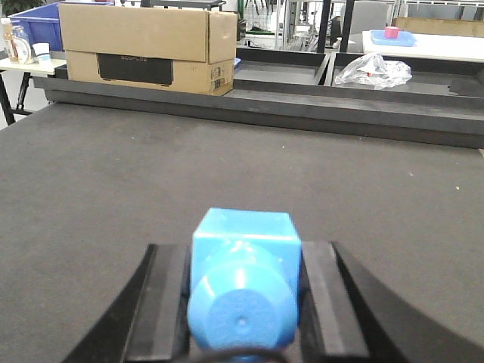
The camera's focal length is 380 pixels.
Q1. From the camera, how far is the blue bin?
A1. Roughly 68.5 inches

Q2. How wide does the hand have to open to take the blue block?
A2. Roughly 1.2 inches

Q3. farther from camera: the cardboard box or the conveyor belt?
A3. The cardboard box

